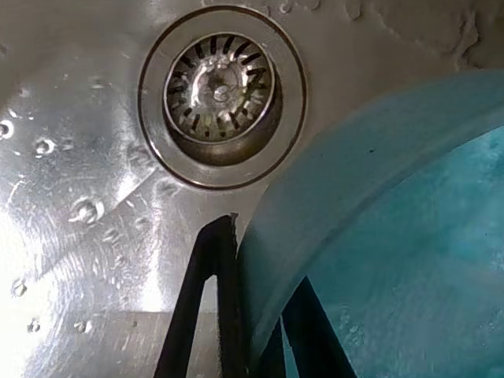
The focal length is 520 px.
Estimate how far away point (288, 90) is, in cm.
33.9
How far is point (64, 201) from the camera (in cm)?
32.2
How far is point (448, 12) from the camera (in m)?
0.353
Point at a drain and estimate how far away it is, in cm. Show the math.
Location: (224, 91)
Edge pixels: (222, 8), (222, 187)
Span in the image = 187 - 8 = 179 px
True span: about 11.1 cm
Distance = focal length * true span / span in the image = 520 * 11.1 / 179 = 32.2 cm
